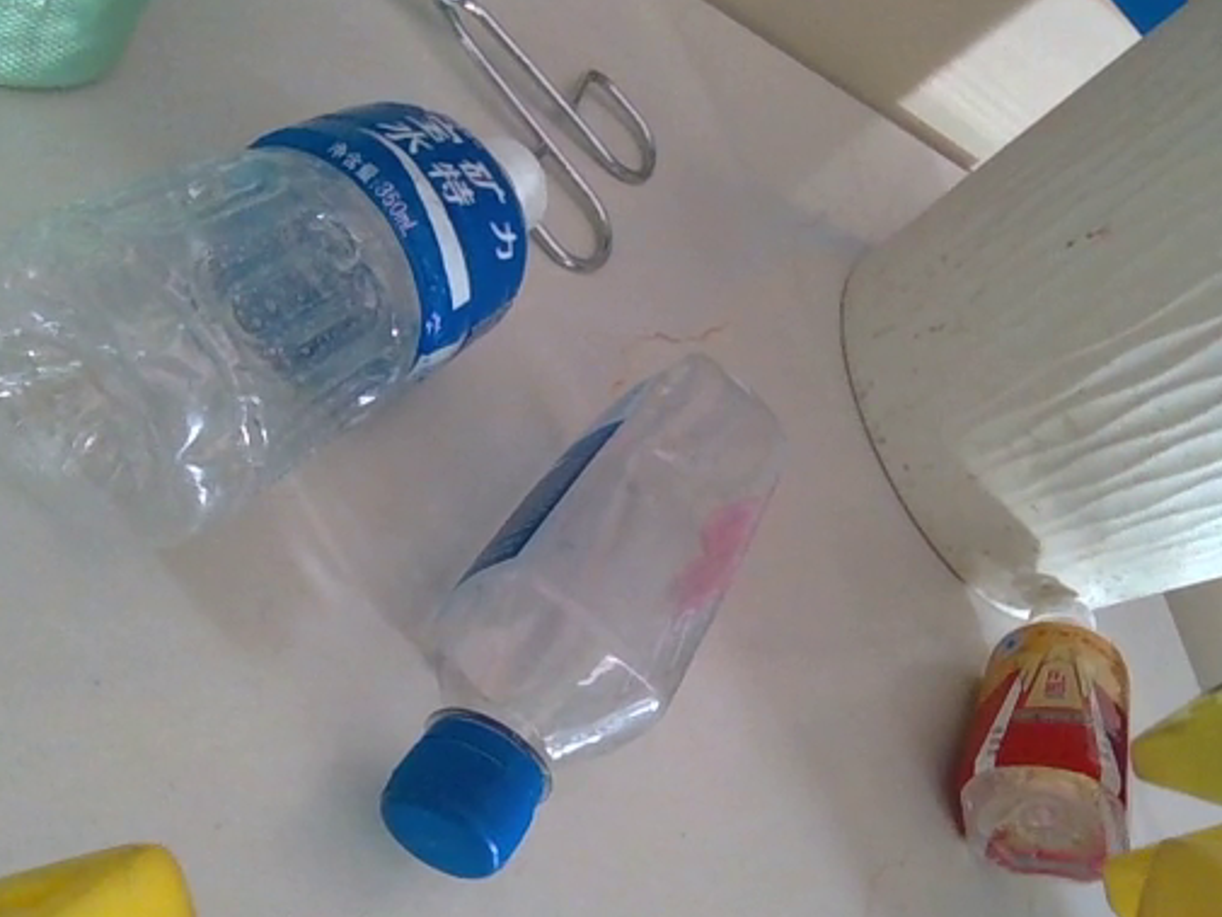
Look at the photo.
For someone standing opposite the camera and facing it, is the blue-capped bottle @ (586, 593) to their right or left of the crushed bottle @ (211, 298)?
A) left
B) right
A

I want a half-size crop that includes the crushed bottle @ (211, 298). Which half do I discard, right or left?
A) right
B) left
A

